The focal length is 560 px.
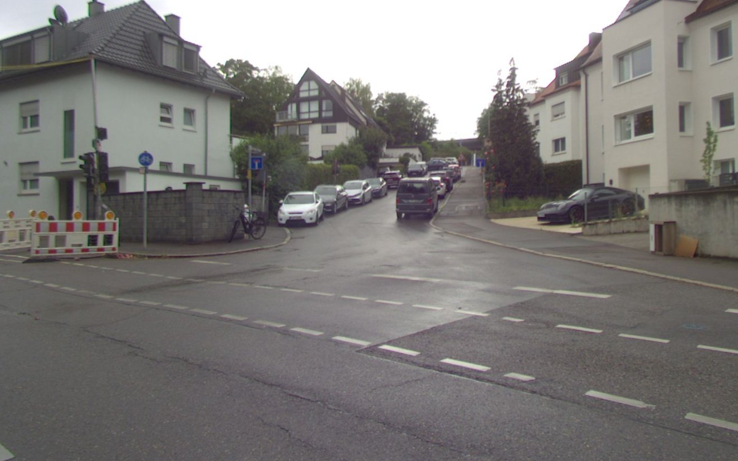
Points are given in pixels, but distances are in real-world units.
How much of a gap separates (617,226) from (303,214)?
13.0m

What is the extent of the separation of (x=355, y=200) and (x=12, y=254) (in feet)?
68.1

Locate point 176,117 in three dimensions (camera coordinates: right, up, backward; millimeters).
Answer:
(-9806, 5617, -28616)

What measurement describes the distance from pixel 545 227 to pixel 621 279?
11.9 metres

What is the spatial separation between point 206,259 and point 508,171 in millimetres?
20426

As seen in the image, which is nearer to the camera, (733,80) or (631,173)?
(733,80)

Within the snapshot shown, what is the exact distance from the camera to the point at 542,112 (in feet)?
158

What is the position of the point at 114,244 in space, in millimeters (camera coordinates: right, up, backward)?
(-8212, -410, -18414)

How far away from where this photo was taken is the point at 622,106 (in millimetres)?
27154

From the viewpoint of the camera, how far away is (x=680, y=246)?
1321 cm

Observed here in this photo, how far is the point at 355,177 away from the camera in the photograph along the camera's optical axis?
4586 centimetres

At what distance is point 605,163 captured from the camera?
3099cm

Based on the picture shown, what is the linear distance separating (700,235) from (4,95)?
104 ft

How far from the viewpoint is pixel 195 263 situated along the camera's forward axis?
569 inches

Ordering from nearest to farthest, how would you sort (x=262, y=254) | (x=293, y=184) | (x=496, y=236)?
(x=262, y=254) < (x=496, y=236) < (x=293, y=184)

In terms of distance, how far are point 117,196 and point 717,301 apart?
19102 mm

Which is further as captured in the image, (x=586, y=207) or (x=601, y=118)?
(x=601, y=118)

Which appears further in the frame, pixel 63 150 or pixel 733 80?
pixel 63 150

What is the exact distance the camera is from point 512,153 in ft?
102

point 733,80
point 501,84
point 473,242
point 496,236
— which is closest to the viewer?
point 473,242

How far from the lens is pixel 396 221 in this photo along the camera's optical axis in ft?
91.2

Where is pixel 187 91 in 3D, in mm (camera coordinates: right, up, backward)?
(-9471, 7107, -29166)

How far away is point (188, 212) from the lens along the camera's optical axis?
18.0m
